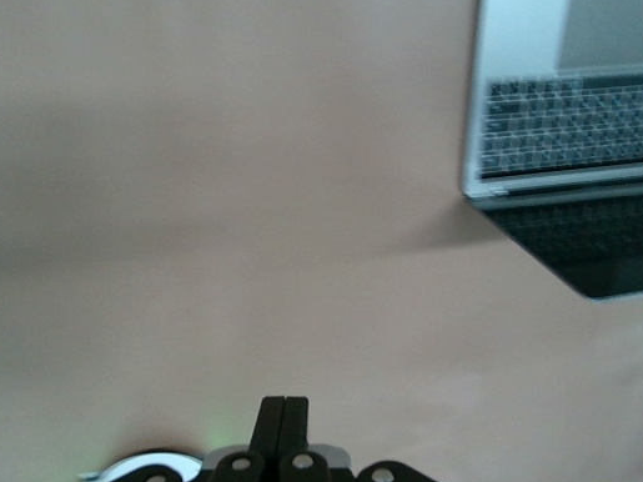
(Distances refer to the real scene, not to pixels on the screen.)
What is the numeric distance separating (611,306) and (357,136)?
0.434 m

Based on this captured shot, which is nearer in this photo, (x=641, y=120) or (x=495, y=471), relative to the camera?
(x=641, y=120)

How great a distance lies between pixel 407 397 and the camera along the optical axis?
2.115ft

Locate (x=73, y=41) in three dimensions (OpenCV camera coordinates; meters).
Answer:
(-0.203, -0.162, 0.389)

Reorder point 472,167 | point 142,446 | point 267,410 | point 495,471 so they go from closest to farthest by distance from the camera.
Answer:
point 267,410
point 472,167
point 142,446
point 495,471

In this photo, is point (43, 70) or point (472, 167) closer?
point (43, 70)

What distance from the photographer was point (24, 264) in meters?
0.463

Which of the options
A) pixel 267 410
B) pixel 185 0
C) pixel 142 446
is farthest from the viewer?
pixel 142 446

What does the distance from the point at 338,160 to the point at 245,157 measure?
92mm

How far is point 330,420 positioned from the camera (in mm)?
636

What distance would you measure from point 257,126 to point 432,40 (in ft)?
0.588

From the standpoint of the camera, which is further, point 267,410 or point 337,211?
point 337,211

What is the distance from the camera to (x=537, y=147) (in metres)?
0.511

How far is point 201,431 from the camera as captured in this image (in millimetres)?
601

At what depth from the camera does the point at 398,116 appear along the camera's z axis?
471mm

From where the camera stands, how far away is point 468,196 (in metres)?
0.522

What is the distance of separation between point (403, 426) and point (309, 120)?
445mm

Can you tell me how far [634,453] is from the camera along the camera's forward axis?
2.655 feet

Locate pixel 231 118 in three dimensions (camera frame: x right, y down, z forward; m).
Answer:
(-0.082, -0.112, 0.440)

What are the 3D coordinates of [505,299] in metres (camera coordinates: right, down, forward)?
(0.227, 0.072, 0.601)

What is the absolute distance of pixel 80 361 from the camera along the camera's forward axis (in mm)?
523

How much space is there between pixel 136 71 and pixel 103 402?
1.226 feet

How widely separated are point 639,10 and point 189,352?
0.581m
